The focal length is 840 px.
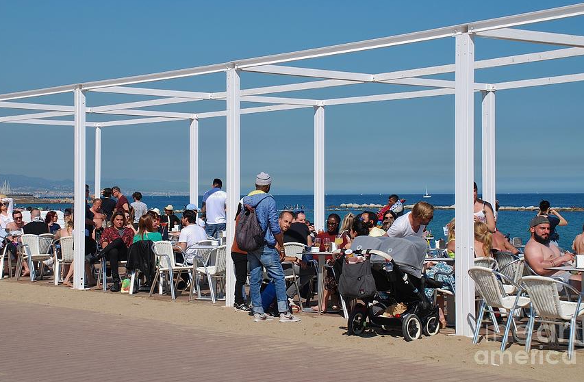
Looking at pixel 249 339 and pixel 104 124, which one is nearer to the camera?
pixel 249 339

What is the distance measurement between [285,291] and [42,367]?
294 centimetres

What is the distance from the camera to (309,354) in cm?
679

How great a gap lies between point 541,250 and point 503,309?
860mm

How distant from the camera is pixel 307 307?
9.66m

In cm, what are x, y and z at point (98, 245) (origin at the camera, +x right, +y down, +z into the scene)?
(-284, 80, 1229)

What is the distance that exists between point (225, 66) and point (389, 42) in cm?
234

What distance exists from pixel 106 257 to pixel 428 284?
5.53 m

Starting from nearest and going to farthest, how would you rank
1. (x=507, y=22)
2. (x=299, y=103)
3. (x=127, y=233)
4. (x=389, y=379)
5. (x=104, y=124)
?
(x=389, y=379) → (x=507, y=22) → (x=127, y=233) → (x=299, y=103) → (x=104, y=124)

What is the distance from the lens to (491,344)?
7.22m

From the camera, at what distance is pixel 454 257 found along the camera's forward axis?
8401 millimetres

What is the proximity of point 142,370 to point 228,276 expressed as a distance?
11.7ft

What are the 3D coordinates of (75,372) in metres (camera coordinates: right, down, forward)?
(-1.56, 1.31, 6.06)

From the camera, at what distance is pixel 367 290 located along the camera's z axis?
7.32 meters

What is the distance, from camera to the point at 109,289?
11.6 metres

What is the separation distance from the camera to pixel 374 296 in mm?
7520

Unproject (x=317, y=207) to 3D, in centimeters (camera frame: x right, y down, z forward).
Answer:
(44, 29, 1457)

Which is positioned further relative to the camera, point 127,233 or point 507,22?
point 127,233

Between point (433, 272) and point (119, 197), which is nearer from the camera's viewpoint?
point (433, 272)

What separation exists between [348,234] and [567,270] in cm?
265

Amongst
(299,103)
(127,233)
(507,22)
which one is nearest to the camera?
(507,22)

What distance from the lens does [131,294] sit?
11.1m

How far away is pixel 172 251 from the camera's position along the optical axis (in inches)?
421
